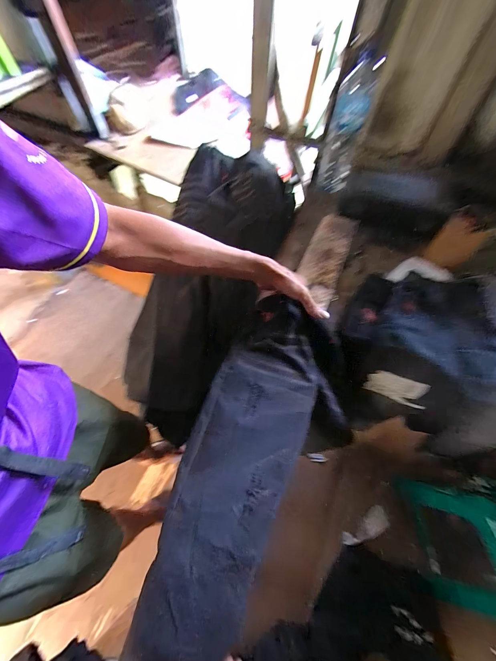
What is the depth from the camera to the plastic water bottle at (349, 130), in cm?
74.9
